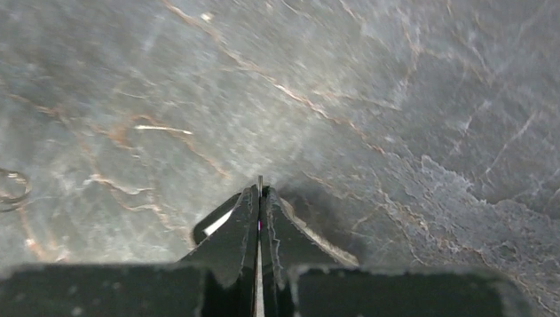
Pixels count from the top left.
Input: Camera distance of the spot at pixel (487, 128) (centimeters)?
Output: Estimated at 14.4 cm.
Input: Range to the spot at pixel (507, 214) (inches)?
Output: Maybe 5.6 in.
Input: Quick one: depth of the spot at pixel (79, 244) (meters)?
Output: Looks like 0.209 m.
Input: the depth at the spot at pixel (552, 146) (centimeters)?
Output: About 13.7 cm.
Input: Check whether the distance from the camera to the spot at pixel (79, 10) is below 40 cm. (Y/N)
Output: Y
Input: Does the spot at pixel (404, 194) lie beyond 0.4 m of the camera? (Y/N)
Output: N
